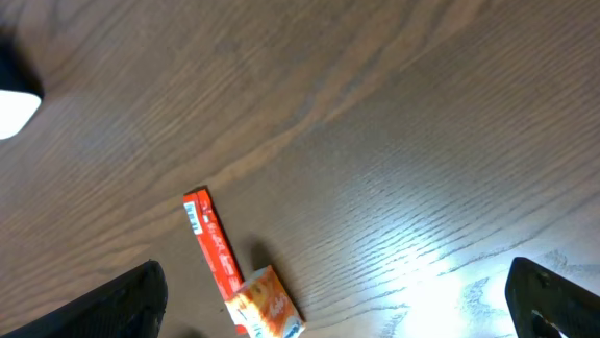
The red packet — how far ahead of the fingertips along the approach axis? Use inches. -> 8.2 in
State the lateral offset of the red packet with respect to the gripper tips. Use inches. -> left by 4.9 in
